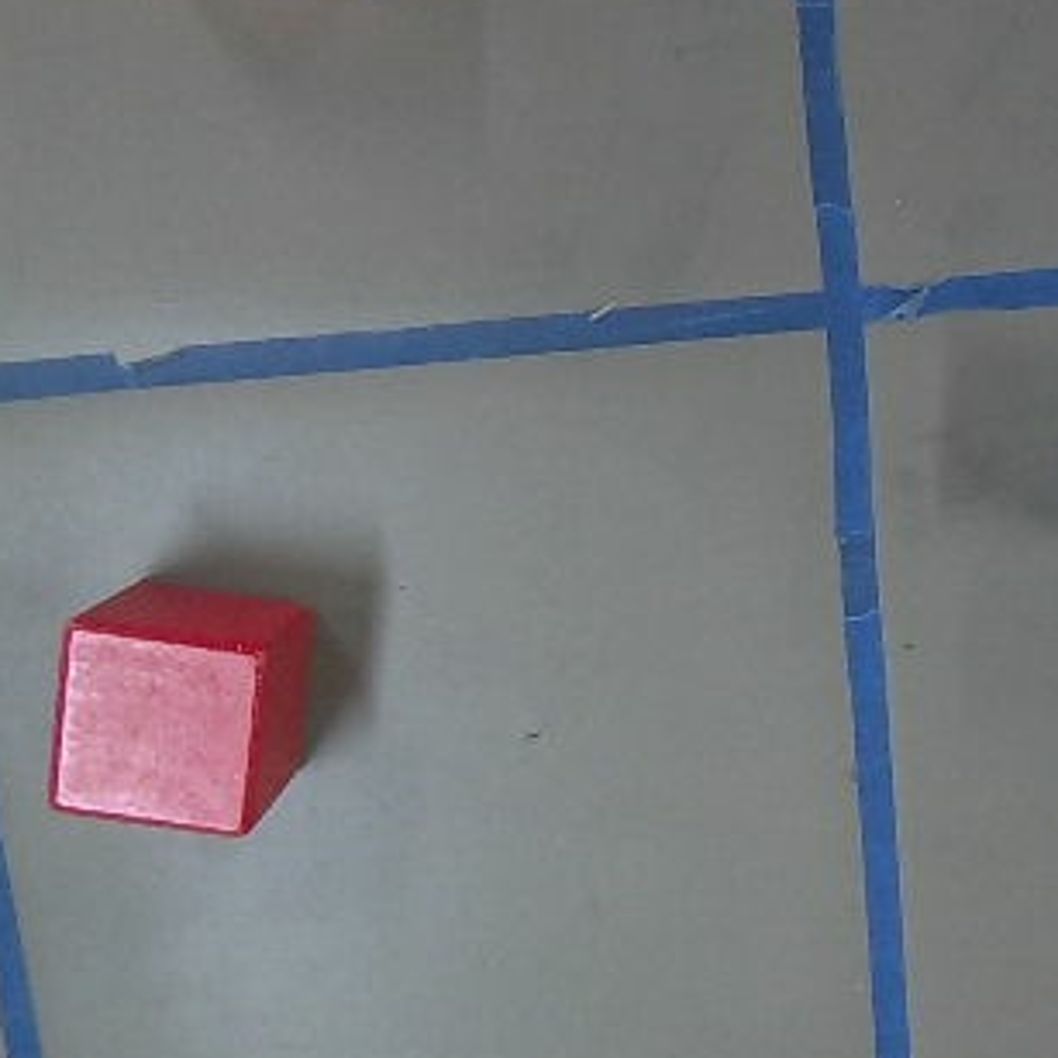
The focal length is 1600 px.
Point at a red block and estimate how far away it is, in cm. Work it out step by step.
Pixel: (180, 715)
Endpoints: (61, 689), (303, 723)
Apparent size = √((303 − 61)² + (723 − 689)²) = 244 px
Physical size ≈ 6.1 cm
Depth = focal length × physical size / apparent size = 1600 × 6.1 / 244 = 40.0 cm
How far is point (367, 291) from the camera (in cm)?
41.6
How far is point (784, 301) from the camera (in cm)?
42.1
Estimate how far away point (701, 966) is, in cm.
45.6
